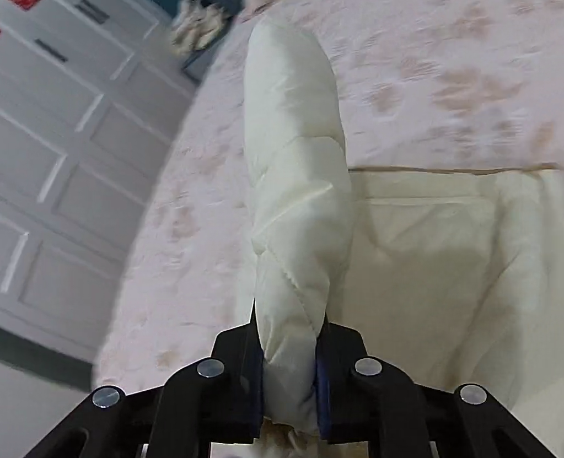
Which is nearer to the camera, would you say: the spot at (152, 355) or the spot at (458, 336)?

spot at (458, 336)

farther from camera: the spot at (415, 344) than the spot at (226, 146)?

no

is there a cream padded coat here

yes

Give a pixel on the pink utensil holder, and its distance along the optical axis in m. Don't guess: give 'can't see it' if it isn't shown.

can't see it

